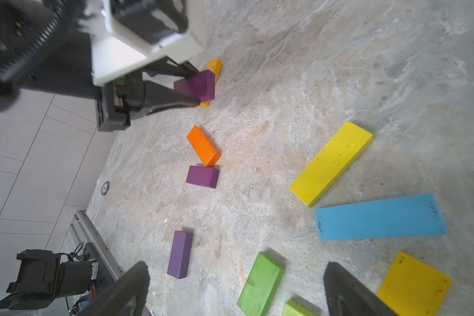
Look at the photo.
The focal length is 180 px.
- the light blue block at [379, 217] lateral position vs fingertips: 5 inches right
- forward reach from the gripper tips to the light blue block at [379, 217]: 2 inches
